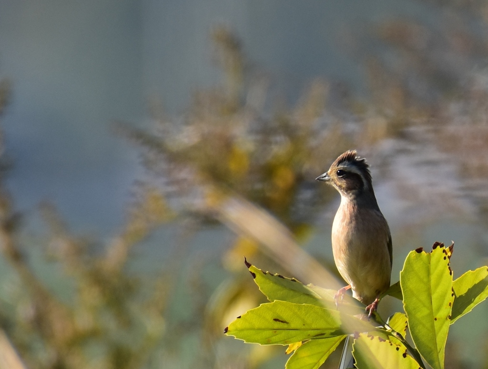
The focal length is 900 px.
<question>need width of the green leaf located at x=292, y=323
(in inches)</question>
<answer>1</answer>
<question>What length does the green leaf located at x=292, y=323 have? (in inches)</question>
<answer>4</answer>
<question>what is distance of the green leaf located at x=292, y=323 to the camera
(in inches)</question>
<answer>22</answer>
